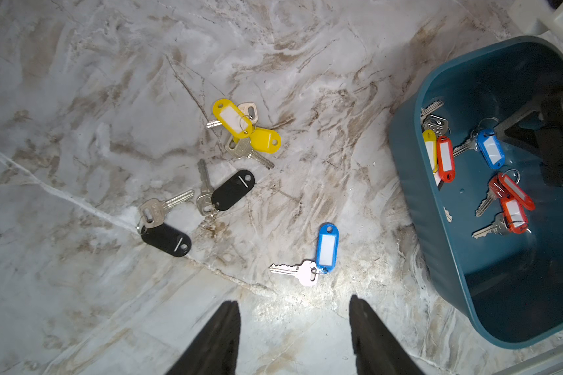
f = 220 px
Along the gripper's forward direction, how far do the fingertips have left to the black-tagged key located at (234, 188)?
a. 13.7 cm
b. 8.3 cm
a. 13.7 cm

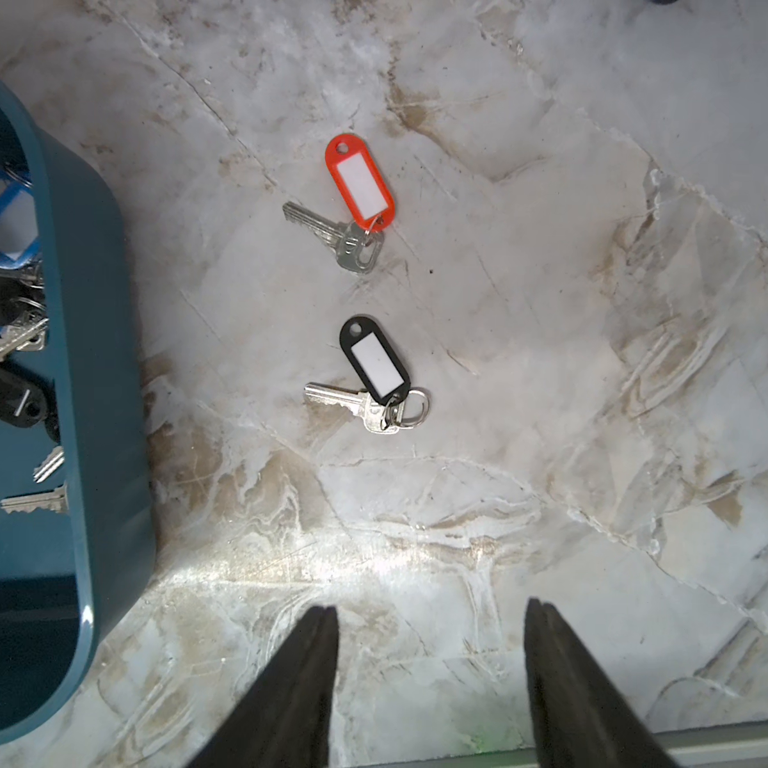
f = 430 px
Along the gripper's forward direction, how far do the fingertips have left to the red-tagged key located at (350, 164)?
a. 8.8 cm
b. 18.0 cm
b. 18.0 cm

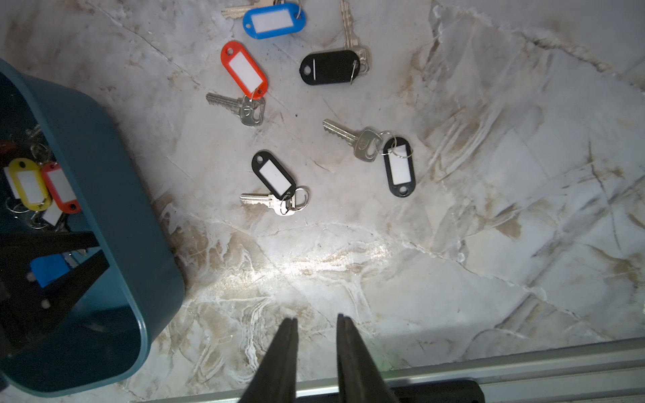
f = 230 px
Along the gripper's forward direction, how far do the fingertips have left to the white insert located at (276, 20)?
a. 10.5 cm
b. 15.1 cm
b. 15.1 cm

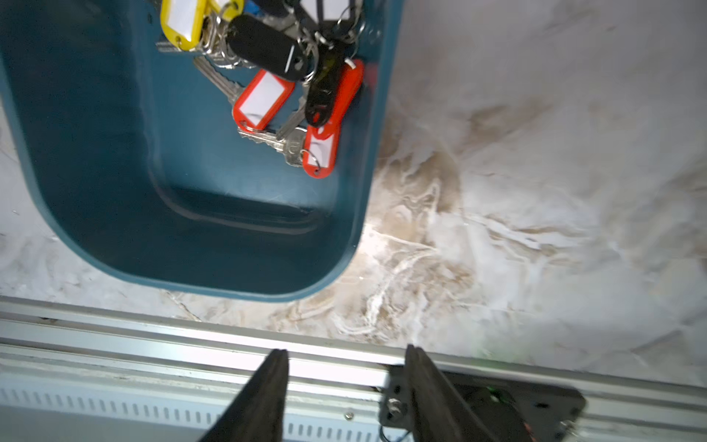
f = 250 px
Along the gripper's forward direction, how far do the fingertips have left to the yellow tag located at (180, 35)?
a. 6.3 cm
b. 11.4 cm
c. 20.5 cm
b. 11.4 cm

